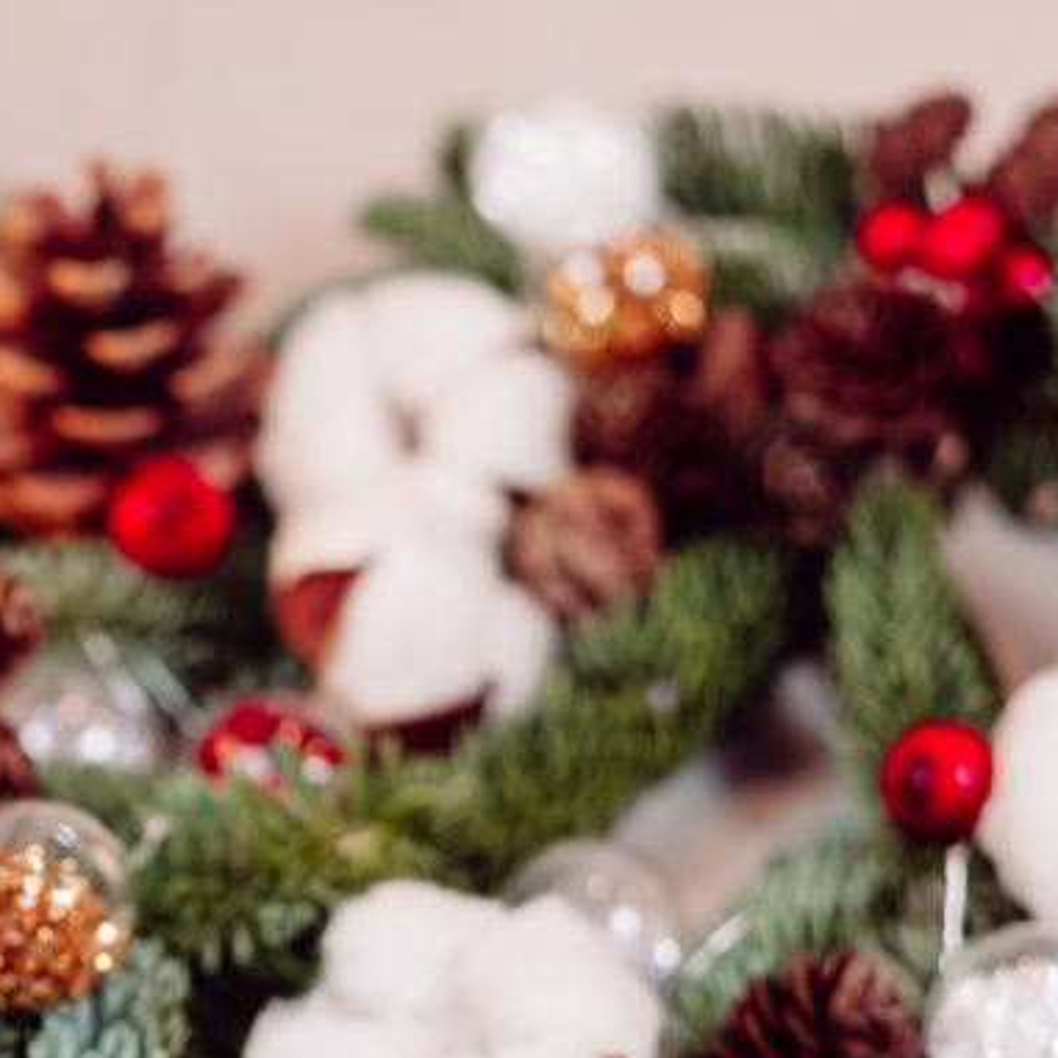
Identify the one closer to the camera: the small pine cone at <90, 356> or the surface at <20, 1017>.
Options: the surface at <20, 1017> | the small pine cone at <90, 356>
the surface at <20, 1017>
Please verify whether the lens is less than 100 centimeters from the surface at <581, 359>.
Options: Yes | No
Yes
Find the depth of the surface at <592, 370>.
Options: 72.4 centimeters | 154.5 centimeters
72.4 centimeters
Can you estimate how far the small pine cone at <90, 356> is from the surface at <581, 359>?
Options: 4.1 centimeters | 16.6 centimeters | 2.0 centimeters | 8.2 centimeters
8.2 centimeters
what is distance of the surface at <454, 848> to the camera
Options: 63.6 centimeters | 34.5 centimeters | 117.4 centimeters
63.6 centimeters
